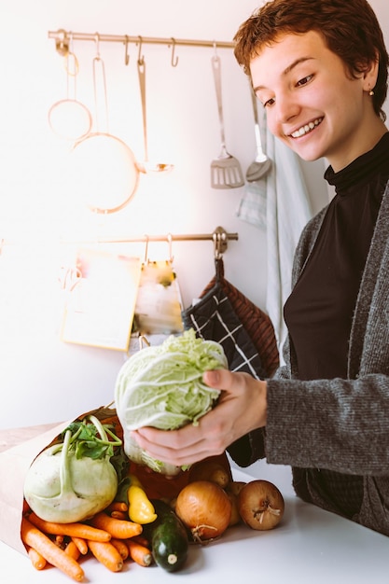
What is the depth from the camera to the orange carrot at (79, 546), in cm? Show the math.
Edge pixels: (74, 537), (86, 555)
Actual span across the view ≈ 3.2 cm
Apparent span = √((86 - 74)² + (555 - 537)²) = 22 px
Focal length ≈ 610 px
Distance = focal length · actual span / apparent span = 610 · 3.2 / 22 = 88.7 cm
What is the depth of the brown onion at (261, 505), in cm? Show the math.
Edge pixels: (261, 480), (261, 530)
Actual span across the view ≈ 8.1 cm
Apparent span = 530 - 480 = 50 px
Distance = focal length · actual span / apparent span = 610 · 8.1 / 50 = 98.8 cm
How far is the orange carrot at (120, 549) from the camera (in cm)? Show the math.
Edge pixels: (111, 538), (126, 560)
Actual span across the view ≈ 3.9 cm
Apparent span = √((126 - 111)² + (560 - 538)²) = 27 px
Distance = focal length · actual span / apparent span = 610 · 3.9 / 27 = 88.1 cm
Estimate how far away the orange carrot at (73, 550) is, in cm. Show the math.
Edge pixels: (66, 544), (79, 557)
Actual span across the view ≈ 2.8 cm
Apparent span = √((79 - 66)² + (557 - 544)²) = 18 px
Distance = focal length · actual span / apparent span = 610 · 2.8 / 18 = 94.9 cm
